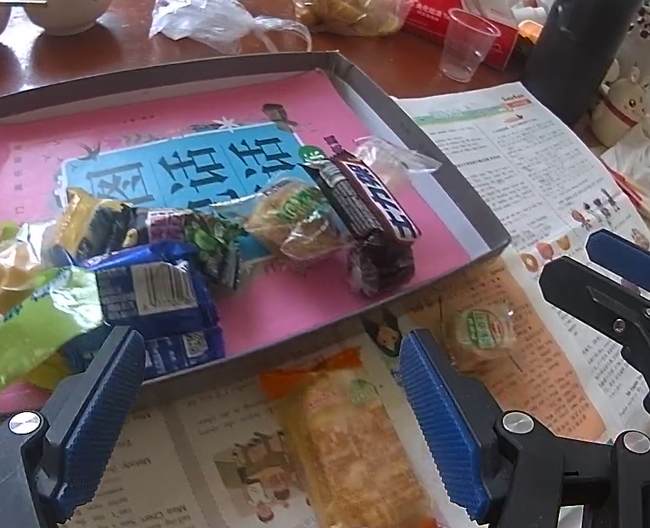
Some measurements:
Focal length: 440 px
Pixel (560, 430) is how far from pixel (592, 136)? [cm] Roughly is fine.
My estimate is 44 centimeters.

Pixel (365, 434) is how far from pixel (316, 23)? [cm] Roughly is fine.
My estimate is 45 centimeters.

Pixel (210, 523) is how far from pixel (247, 424)? [cm] Roughly is fine.
My estimate is 5 centimeters.

camera to pixel (592, 136) distance pls
[cm] Roughly is fine.
Somewhere near 50 centimeters.

Is pixel (244, 447) in excess of 30 centimeters from the lens? True or false?
False.

Need to know if pixel (365, 434) is further from the camera than pixel (560, 430). True or false?
False.

camera to pixel (247, 424) distance pls
[cm] Roughly is fine.
20 centimeters from the camera.

